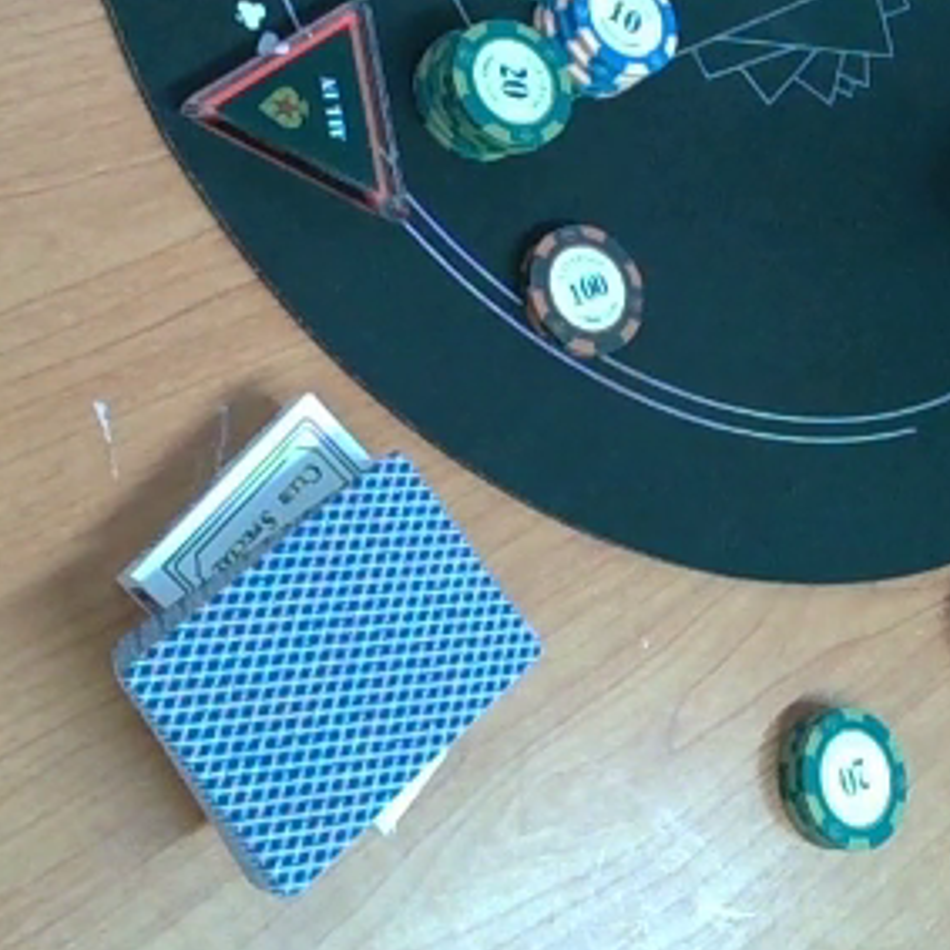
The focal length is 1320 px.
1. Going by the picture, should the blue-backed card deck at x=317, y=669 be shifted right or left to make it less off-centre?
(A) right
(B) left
A
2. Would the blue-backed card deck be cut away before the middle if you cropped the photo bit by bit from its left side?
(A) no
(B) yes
B
